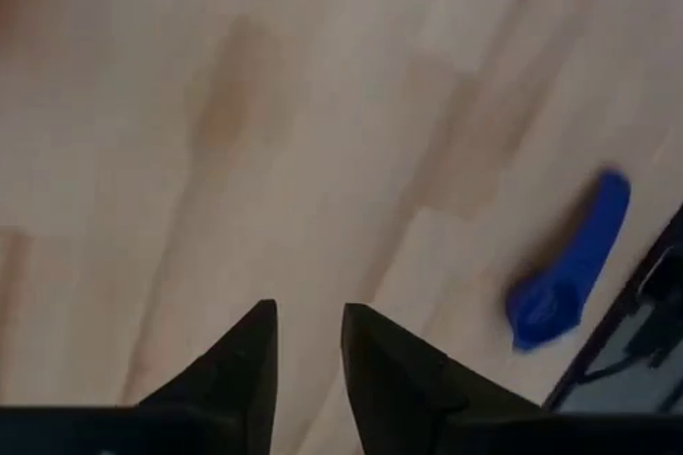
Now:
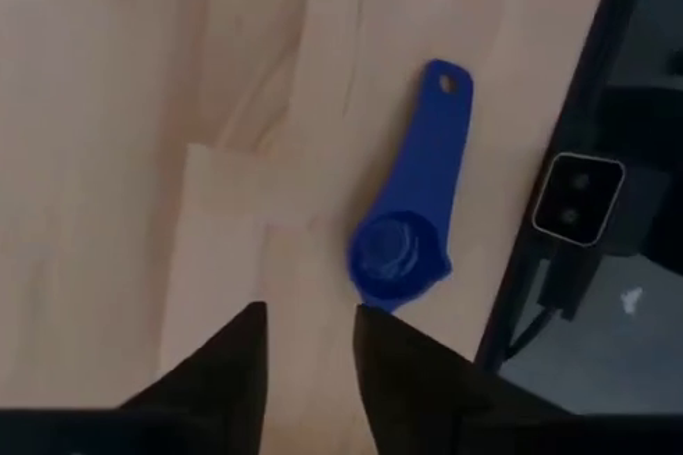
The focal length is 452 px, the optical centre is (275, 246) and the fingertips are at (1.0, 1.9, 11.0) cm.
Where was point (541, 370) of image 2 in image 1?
[611, 398]
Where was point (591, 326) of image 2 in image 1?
[672, 374]
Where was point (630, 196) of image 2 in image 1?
out of view
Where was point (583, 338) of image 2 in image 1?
[662, 382]
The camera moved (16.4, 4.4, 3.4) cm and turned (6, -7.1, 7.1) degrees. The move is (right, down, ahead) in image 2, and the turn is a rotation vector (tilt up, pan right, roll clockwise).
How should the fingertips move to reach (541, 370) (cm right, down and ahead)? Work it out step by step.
Same point in image 1: (611, 398)
Lens distortion: small
With the camera's turn undone = (611, 398) rotated by (-6, 7.1, -7.1) degrees = (747, 420)
Parallax in x = 747 − 541 = 206 px
Pixels from centre = 747 − 275 = 472 px
Depth = (focal length × move right − pixels from centre × move ahead) / parallax = (452 × 16.4 − 472 × 3.4) / 206 = (7412.8 − 1604.8) / 206 = 5808 / 206 = 28.2 cm
Right of the camera ≈ 16.8 cm
Down from the camera ≈ 7.9 cm
Offset = (right, down, depth) − fingertips = (16.8, 7.9, 28.2) − (1.0, 1.9, 11.0) = (15.8, 6.0, 17.2) cm
Is that point where the fingertips would close? no
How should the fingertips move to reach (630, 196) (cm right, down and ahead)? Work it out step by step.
Same point in image 1: out of view, so can't triangulate
Estimated depth ≈ 21.0 cm
Right of the camera ≈ 16.7 cm
Down from the camera ≈ -2.3 cm
Offset = (right, down, depth) − fingertips = (16.7, -2.3, 21.0) − (1.0, 1.9, 11.0) = (15.7, -4.2, 10.0) cm
Is that point where the fingertips would close? no
